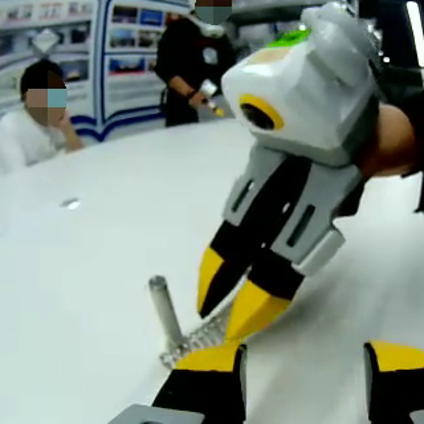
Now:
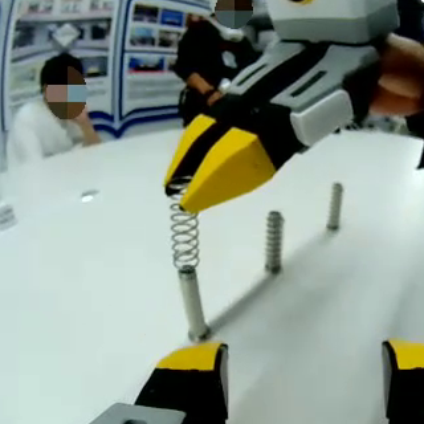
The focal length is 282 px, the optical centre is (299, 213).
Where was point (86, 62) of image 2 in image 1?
[67, 67]
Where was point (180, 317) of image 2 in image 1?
[157, 327]
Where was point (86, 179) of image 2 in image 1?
[69, 187]
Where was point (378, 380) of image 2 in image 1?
[360, 381]
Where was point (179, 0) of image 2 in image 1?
out of view
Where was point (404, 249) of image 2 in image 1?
[388, 244]
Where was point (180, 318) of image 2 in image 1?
[157, 329]
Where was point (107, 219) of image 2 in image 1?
[89, 227]
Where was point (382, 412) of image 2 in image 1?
[365, 414]
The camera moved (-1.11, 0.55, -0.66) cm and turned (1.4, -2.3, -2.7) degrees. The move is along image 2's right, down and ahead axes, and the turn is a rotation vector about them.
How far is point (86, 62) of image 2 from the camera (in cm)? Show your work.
Match in image 1: (67, 67)
Lens distortion: too large to triangulate
Estimated depth ≈ 141.4 cm
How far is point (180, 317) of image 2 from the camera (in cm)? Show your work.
Match in image 1: (157, 327)
Lens distortion: too large to triangulate
Estimated depth ≈ 19.0 cm
